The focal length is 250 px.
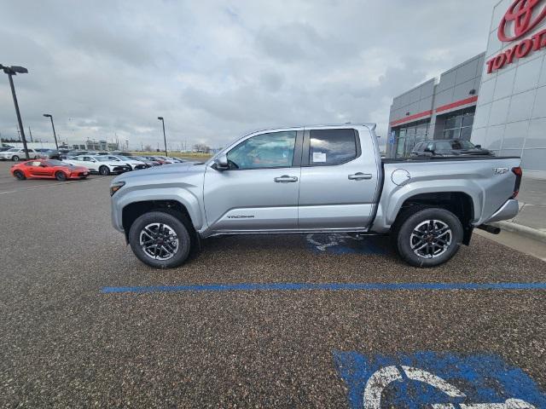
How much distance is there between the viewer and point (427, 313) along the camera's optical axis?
248cm

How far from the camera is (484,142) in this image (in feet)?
47.7

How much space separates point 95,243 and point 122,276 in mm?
1805

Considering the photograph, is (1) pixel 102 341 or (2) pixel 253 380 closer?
(2) pixel 253 380

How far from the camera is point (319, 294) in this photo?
2840 mm

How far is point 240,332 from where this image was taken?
228 cm

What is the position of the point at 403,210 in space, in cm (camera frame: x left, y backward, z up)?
(-180, -348, -8)

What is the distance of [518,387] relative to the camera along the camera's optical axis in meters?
1.70

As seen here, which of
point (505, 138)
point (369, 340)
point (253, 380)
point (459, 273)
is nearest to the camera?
point (253, 380)

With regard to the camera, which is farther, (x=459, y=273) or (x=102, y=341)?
(x=459, y=273)

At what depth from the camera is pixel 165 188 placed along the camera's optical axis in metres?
3.32

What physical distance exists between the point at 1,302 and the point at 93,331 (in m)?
1.43

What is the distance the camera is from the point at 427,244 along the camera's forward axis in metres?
3.36

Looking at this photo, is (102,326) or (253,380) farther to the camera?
(102,326)

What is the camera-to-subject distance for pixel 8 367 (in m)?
1.93

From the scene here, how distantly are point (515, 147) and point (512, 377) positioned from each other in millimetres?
15491

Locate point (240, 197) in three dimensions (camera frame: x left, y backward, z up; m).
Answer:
(0.43, -3.30, 0.09)

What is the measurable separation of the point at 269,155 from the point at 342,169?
38.8 inches

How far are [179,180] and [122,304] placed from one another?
5.16ft

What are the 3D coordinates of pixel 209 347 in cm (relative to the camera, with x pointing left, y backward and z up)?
(53, -211, -120)

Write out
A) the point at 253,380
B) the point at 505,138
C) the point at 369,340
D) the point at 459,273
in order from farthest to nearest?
the point at 505,138 > the point at 459,273 > the point at 369,340 > the point at 253,380

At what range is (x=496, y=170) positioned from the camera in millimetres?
3156

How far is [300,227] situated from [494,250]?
3212 millimetres
